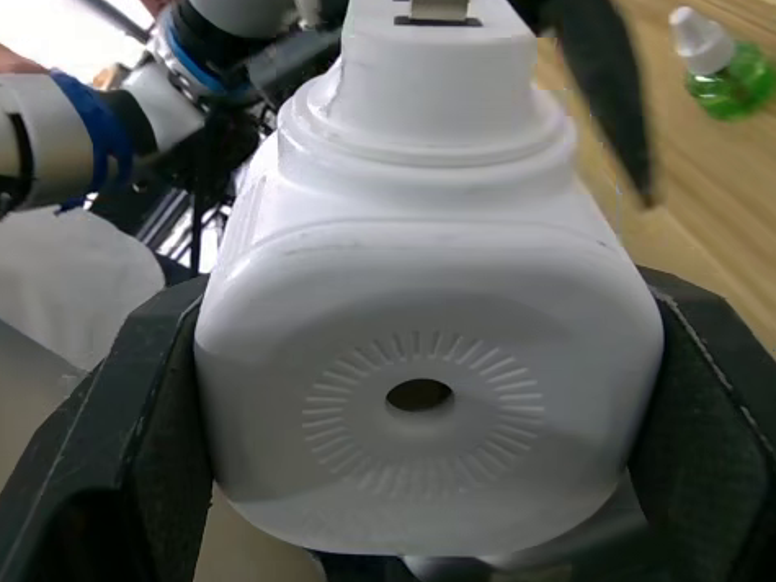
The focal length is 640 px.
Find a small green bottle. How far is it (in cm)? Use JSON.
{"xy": [731, 80], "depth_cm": 37.6}
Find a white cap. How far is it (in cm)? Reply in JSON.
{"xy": [704, 44], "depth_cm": 36.9}
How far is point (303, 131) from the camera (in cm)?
7.9
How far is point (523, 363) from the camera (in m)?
0.07
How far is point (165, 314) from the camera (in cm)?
8.1
